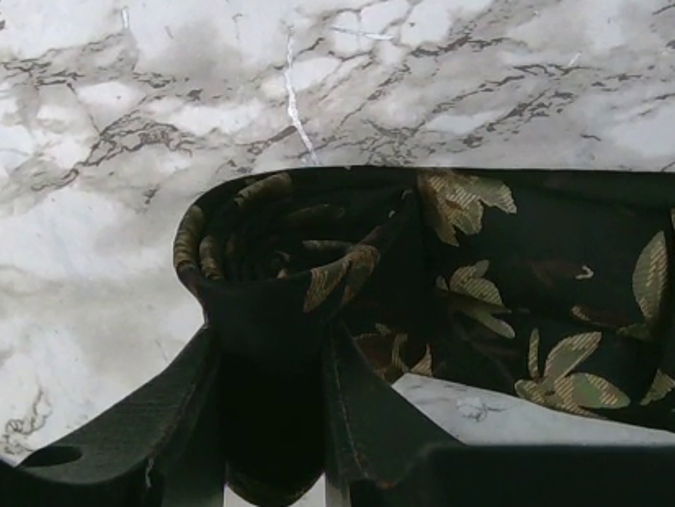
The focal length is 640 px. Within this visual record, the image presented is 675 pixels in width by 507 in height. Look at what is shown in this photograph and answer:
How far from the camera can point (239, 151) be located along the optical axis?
19.8 cm

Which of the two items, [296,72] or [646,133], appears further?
[296,72]

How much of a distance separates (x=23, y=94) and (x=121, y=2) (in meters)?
0.050

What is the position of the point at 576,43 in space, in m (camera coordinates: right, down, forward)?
(0.061, -0.054, 0.167)

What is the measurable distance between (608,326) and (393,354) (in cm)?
5.5

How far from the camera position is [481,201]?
16.9 cm

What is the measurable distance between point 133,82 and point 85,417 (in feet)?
0.406

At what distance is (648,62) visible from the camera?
0.164m

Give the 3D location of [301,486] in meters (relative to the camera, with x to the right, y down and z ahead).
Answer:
(-0.008, 0.050, 0.138)

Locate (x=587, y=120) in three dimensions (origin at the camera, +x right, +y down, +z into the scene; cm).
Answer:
(6.5, -3.5, 17.0)

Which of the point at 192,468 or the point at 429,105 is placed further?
the point at 429,105

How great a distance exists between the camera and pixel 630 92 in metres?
0.166

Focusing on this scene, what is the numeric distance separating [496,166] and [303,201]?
5.4 centimetres

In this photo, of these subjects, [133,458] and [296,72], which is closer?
[133,458]

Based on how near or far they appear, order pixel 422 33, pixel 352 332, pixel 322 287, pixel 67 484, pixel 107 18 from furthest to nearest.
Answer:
pixel 107 18 > pixel 422 33 > pixel 352 332 > pixel 322 287 > pixel 67 484

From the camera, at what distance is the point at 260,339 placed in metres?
0.123

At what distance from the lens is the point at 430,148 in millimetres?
182

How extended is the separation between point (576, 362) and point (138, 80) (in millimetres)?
155

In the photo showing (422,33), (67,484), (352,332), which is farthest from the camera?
(422,33)

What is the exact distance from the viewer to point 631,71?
165mm

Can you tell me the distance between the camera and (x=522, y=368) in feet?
0.577

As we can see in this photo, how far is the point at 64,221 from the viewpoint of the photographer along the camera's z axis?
22.1 centimetres

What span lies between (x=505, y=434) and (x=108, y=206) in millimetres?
147
